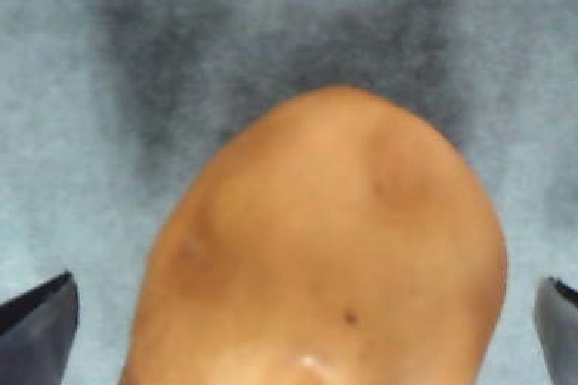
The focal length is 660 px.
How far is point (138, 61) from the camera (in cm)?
14.9
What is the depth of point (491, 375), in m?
0.165
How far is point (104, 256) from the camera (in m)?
0.164
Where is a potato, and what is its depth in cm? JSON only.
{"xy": [315, 299], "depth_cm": 10.4}
